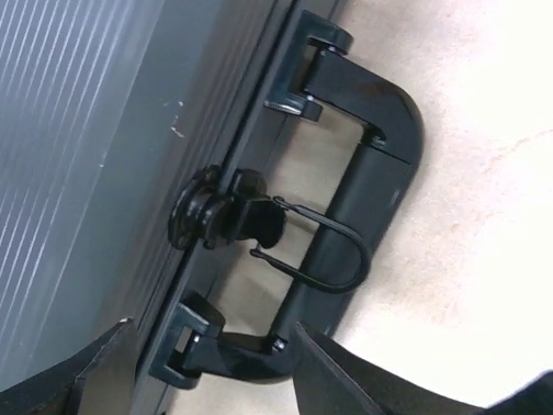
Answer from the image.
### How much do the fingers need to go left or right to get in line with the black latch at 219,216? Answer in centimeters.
Right 0.3 cm.

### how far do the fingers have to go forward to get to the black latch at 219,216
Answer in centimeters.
4.2 cm.

